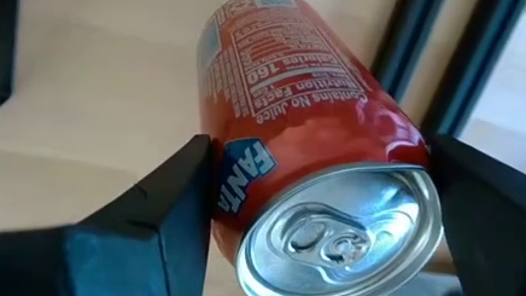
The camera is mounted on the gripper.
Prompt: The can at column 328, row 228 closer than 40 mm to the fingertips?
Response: Yes.

